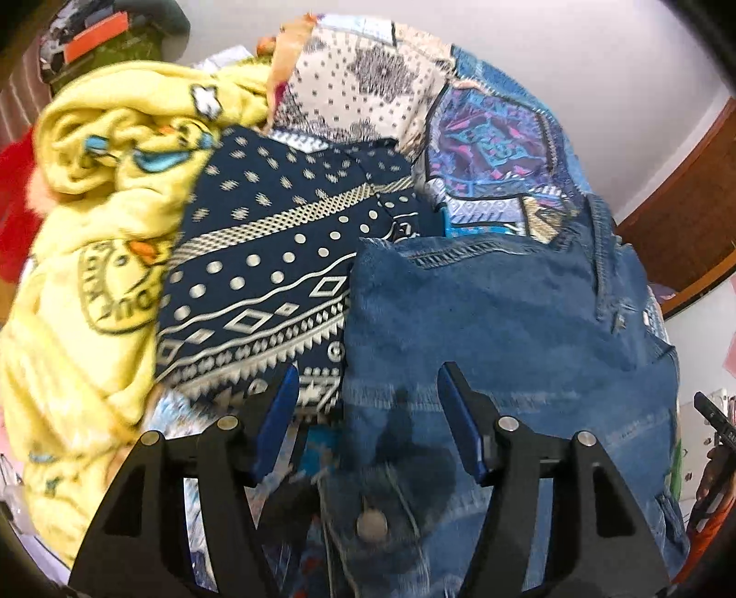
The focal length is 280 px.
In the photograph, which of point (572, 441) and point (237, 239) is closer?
point (572, 441)

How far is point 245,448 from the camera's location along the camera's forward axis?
2.55 inches

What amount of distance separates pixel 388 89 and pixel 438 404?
1.257 feet

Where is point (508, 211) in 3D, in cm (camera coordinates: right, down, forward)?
(14.6, -9.0, 26.0)

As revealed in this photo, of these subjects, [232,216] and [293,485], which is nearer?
[293,485]

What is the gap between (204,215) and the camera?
0.559ft

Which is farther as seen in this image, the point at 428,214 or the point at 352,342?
the point at 428,214

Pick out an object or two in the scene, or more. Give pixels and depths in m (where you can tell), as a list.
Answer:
- navy patterned garment (267, 285): 0.177 m
- button (371, 525): 0.117 m
- yellow printed garment (92, 230)

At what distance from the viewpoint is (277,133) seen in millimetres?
277

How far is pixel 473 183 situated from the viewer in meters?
0.301

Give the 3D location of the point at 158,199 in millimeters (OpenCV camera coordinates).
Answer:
(-156, -73, 159)

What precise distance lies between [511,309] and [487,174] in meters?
0.203

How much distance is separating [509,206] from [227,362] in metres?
0.292

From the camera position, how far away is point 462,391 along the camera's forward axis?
0.089 meters

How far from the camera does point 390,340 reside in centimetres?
16.9

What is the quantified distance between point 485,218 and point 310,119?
0.768 feet

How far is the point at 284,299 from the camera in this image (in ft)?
0.589

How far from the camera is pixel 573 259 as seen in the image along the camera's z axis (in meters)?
0.198
